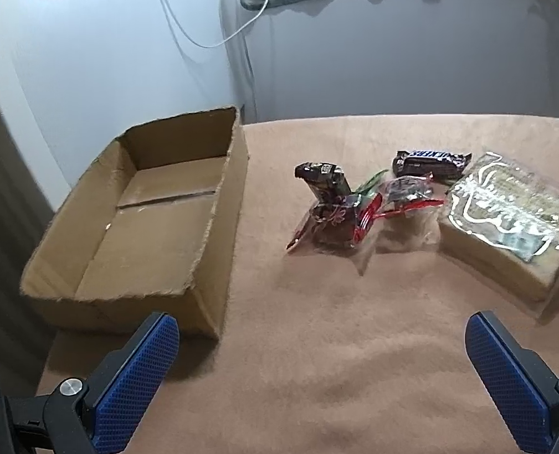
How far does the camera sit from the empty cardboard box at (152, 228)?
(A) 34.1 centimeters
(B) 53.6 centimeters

A

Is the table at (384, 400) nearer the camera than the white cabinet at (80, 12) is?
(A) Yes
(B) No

A

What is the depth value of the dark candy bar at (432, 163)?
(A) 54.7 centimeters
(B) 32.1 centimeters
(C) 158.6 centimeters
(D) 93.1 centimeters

B

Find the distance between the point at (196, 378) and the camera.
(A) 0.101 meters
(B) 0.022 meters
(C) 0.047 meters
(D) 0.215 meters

D

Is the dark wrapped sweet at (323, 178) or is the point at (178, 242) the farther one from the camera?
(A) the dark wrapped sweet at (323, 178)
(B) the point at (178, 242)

B

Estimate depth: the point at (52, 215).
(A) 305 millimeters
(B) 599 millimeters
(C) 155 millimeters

A

